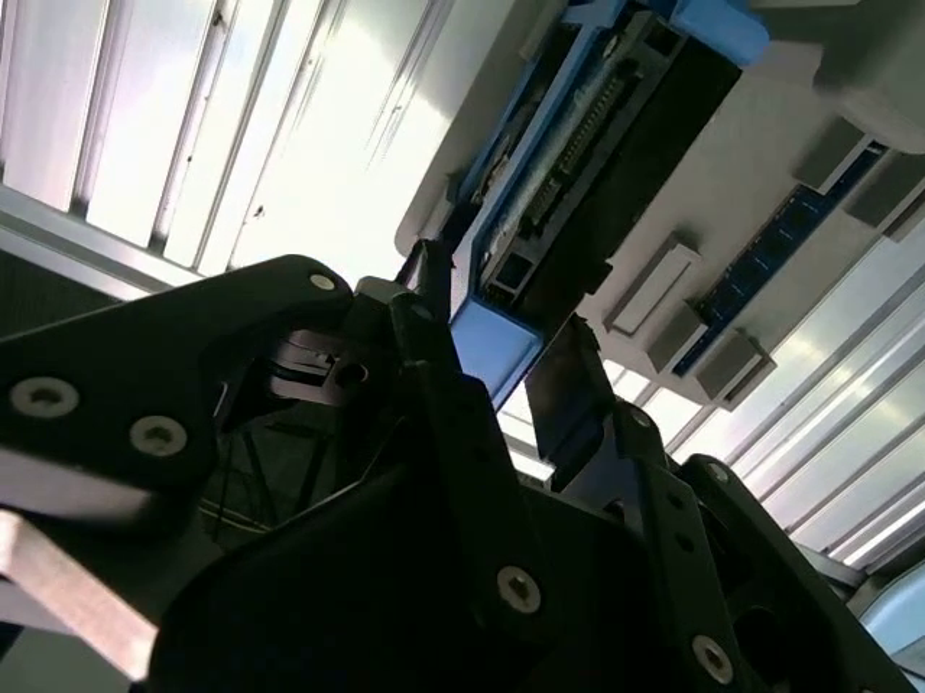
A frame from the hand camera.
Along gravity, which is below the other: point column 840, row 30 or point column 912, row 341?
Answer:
Point column 912, row 341 is lower.
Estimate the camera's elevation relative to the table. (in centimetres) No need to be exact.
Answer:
It's 28 cm up.
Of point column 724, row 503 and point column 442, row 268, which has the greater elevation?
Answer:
It's point column 724, row 503.
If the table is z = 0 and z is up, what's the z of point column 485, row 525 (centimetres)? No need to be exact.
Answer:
It's 23 cm up.
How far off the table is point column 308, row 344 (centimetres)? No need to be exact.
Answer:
Its height is 19 cm.
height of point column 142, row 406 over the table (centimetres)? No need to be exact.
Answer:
It's 23 cm up.
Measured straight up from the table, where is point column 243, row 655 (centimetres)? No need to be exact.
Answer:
Its height is 25 cm.
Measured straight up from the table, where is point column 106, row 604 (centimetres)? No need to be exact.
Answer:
Its height is 24 cm.
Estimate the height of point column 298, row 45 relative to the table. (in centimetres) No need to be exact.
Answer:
It's 0 cm up.
